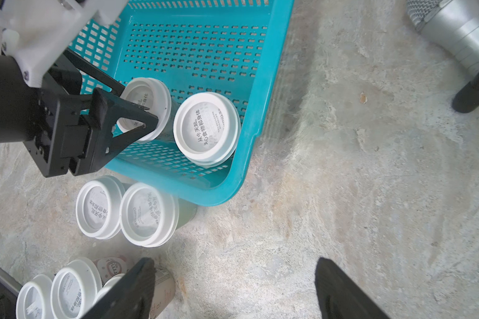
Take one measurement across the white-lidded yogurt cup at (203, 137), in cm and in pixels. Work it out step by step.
Physical size ≈ 6.9 cm
Opposite edges: (196, 163), (216, 93)
Size in pixels = √((216 − 196)² + (163 − 93)²) = 73 px
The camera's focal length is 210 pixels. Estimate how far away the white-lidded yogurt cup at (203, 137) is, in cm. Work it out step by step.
Depth = focal length × physical size / size in pixels = 210 × 6.9 / 73 = 19.8 cm
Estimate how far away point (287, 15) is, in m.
0.166
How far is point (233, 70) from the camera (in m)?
0.294
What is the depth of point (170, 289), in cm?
28.1
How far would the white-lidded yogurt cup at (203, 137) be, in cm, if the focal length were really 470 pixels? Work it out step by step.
Depth = focal length × physical size / size in pixels = 470 × 6.9 / 73 = 44.4 cm
